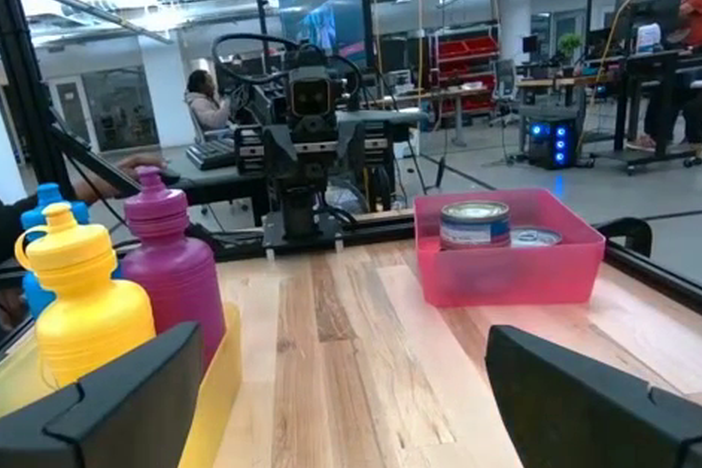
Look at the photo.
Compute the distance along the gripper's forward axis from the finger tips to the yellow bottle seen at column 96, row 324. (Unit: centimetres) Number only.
15.0

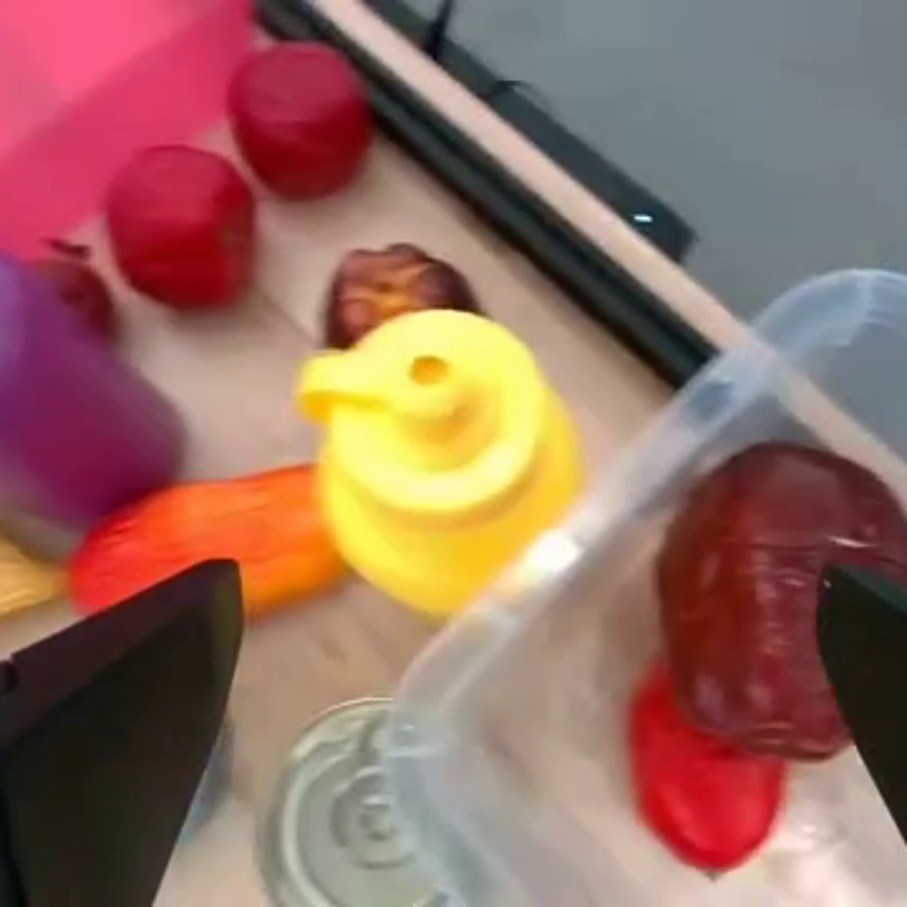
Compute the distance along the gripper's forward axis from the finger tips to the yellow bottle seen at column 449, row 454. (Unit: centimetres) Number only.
5.8

